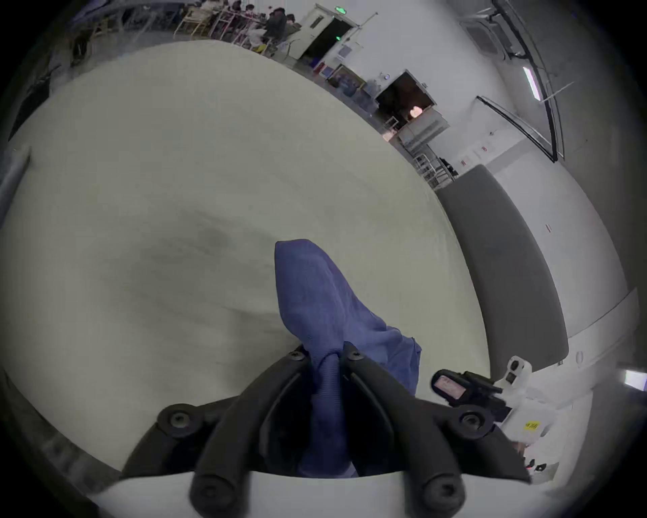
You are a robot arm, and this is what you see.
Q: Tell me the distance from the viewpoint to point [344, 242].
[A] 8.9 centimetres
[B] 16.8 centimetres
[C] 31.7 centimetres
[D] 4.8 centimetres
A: C
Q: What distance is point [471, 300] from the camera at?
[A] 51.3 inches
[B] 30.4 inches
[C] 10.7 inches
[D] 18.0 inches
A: B
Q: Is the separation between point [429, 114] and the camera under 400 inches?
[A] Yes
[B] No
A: A
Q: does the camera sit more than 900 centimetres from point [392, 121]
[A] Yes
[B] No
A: B
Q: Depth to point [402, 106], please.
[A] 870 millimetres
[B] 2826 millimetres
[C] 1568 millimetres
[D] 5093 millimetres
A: D
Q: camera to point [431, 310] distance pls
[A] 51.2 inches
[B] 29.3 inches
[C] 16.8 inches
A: C
